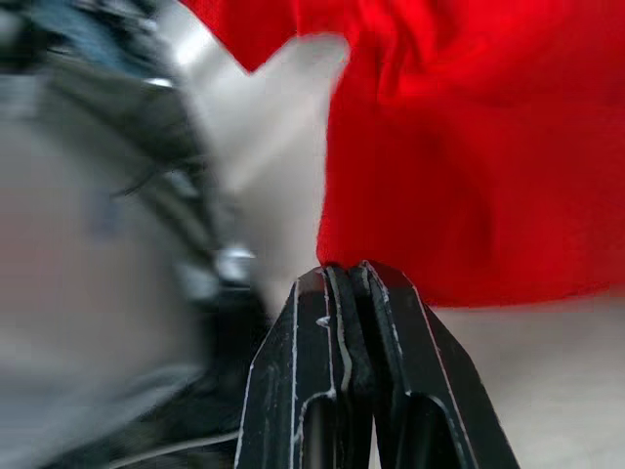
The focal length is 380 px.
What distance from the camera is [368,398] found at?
5.8 centimetres

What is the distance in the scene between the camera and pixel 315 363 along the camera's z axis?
58 mm

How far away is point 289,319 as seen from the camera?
0.221 feet

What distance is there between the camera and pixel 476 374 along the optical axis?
0.197ft

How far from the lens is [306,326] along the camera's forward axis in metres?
0.07

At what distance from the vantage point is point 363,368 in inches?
2.35

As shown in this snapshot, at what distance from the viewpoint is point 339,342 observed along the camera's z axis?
6.2cm

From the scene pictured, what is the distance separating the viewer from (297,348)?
61 mm
